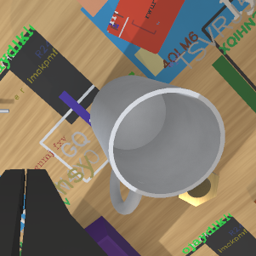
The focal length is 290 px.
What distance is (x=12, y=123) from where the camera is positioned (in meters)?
0.269

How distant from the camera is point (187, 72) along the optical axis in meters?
0.302

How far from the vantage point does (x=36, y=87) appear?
26.7 centimetres

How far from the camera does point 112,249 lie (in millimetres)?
333

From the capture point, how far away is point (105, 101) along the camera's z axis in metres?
0.242

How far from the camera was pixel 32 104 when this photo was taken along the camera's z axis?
27.0cm

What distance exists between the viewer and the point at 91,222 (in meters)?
0.320

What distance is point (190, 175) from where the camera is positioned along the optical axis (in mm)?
227
